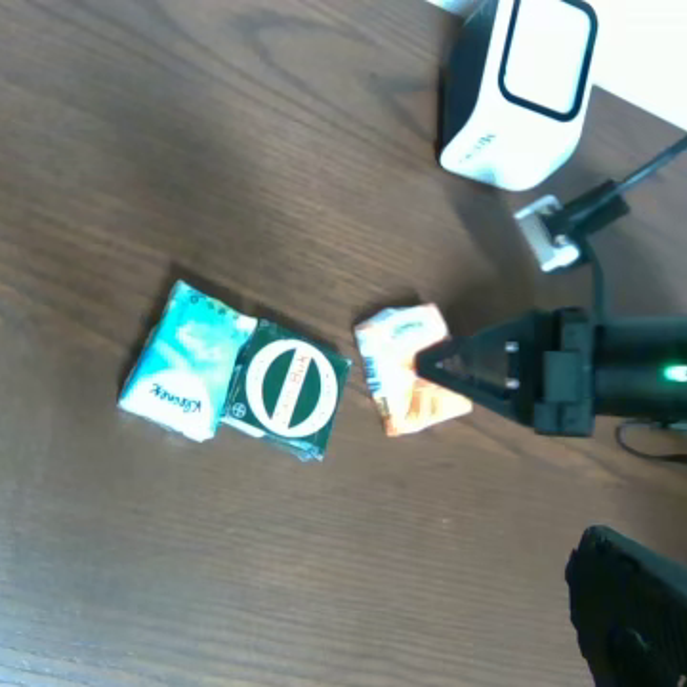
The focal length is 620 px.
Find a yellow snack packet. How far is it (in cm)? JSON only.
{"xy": [401, 331], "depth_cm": 39.5}
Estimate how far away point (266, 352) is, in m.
0.35
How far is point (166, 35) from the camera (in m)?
0.41
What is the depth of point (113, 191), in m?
0.37
